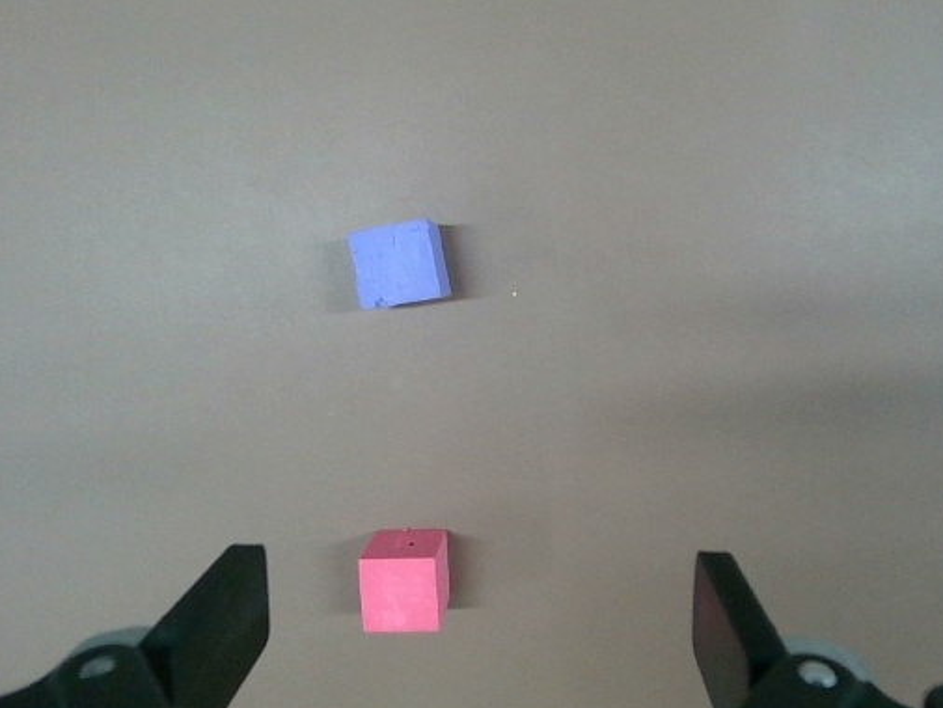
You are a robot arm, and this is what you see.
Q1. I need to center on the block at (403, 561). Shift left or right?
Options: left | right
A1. left

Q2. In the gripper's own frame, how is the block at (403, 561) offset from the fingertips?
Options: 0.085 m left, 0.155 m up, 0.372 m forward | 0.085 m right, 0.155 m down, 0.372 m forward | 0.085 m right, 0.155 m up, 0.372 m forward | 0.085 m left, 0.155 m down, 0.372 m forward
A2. 0.085 m left, 0.155 m down, 0.372 m forward

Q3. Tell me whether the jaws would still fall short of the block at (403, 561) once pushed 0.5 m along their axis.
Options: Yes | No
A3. No

